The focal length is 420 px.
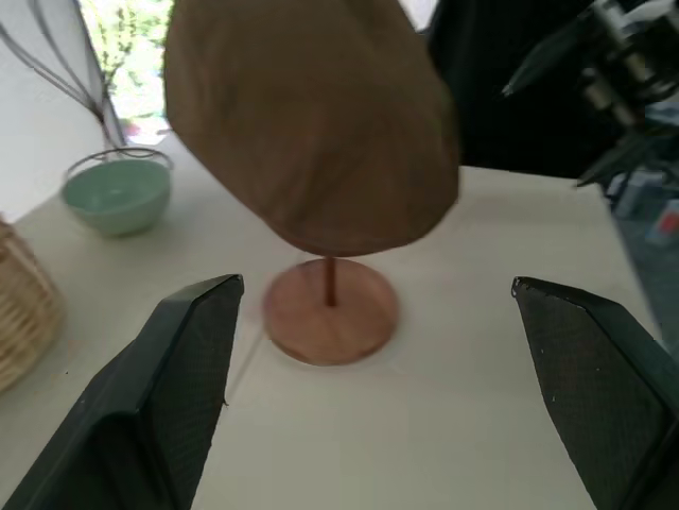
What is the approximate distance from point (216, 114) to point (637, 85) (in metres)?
0.276

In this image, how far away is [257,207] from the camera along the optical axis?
271 mm

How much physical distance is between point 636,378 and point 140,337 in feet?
0.254

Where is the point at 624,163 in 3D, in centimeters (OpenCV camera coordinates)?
(20.7, -6.9, 30.0)

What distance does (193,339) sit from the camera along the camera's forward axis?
7.3 centimetres

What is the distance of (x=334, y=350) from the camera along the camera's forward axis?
0.380m

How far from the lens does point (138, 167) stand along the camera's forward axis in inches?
22.26

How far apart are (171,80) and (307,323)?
23.6 cm

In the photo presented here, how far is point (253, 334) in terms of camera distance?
1.329ft

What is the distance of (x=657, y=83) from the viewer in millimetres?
268

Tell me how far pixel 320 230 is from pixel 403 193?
2.27 inches

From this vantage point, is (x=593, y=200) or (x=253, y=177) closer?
(x=253, y=177)

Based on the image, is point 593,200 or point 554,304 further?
point 593,200

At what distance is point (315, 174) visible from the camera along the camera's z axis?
10.20 inches

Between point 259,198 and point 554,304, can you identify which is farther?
point 259,198

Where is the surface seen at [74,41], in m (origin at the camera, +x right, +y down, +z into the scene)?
(-0.511, -0.419, 0.797)

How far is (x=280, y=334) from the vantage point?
39.1cm

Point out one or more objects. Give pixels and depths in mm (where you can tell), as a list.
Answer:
- green bowl (117,196)
- cap (313,117): 250 mm
